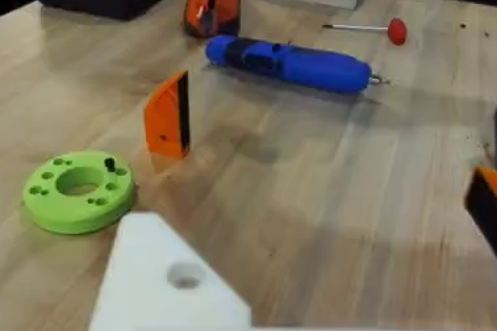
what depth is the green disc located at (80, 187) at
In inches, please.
17
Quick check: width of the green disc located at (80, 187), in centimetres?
8
